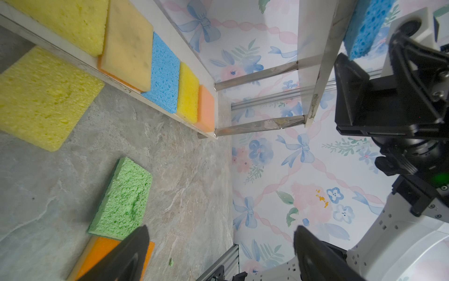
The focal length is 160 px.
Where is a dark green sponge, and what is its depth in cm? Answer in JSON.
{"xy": [119, 216], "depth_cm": 24.4}
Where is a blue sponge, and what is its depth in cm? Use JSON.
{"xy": [371, 11], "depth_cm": 12.0}
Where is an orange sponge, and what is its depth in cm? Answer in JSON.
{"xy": [204, 124], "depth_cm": 40.8}
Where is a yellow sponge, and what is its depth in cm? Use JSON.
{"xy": [49, 92], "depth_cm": 19.9}
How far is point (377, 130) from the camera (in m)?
0.18
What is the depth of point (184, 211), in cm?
44.6
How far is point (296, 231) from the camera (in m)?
0.09
